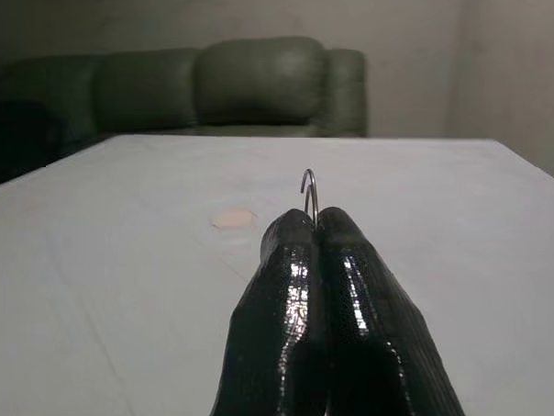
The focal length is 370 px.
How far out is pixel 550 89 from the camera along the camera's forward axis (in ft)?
2.546

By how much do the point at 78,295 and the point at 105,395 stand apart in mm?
106

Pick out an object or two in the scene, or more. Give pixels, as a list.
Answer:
- thin wire hook (308,191)

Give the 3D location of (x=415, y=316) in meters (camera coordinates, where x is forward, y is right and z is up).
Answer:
(0.064, 0.024, -0.019)

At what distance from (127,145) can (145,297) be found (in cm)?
68.8

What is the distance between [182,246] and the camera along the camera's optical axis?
33.9 cm

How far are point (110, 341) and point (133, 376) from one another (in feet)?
0.123

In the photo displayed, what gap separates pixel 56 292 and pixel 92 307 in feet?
0.133

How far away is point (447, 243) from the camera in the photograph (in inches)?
12.81

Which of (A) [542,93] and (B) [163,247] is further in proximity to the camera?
(A) [542,93]

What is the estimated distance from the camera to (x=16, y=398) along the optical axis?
0.196m

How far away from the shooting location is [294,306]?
0.062 meters

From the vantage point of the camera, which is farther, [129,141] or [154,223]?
[129,141]

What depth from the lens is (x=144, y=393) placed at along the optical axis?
0.195 meters

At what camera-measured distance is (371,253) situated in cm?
7.1

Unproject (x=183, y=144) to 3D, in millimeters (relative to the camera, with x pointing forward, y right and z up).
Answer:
(866, -217, 148)

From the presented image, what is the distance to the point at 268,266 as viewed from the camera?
70mm

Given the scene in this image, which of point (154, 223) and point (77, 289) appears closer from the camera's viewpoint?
point (77, 289)
